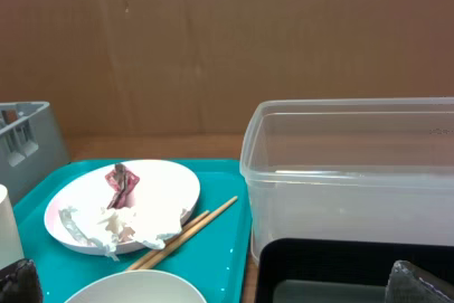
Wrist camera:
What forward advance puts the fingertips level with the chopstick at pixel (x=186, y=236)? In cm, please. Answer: 24.5 cm
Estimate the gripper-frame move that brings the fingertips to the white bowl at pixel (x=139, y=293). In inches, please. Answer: Left: 2.3 in, down: 6.1 in, forward: 5.6 in
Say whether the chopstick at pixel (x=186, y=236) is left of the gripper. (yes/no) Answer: Yes
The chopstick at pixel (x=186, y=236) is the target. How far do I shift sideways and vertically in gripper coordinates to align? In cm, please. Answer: Left: 2.9 cm, down: 18.0 cm
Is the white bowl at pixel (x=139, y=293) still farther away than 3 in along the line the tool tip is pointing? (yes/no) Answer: Yes
